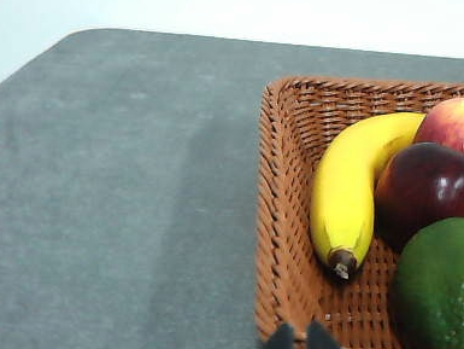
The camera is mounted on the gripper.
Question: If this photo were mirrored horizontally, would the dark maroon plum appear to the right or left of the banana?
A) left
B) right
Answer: A

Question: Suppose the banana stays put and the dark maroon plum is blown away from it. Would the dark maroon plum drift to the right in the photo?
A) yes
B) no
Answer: A

